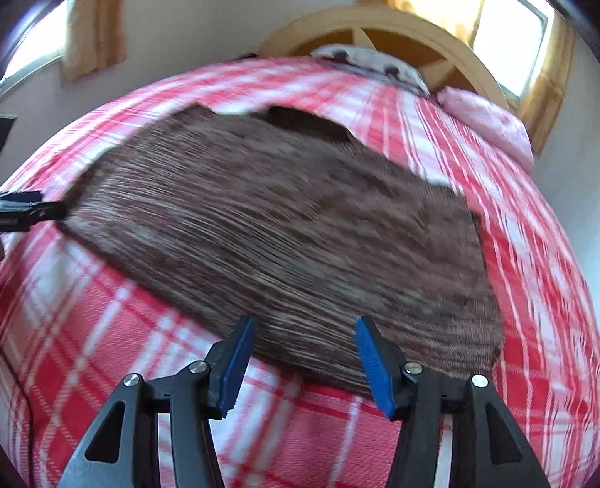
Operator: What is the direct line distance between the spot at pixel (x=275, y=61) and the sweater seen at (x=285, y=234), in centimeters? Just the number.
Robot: 115.1
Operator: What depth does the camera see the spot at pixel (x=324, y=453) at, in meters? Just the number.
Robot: 0.082
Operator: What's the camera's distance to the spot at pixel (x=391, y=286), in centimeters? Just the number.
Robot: 14.9
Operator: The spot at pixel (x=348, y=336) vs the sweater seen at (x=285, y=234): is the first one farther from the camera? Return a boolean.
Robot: false
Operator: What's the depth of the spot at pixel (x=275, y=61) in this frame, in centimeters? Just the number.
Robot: 89.7
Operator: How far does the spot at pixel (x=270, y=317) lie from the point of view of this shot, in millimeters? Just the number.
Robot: 129
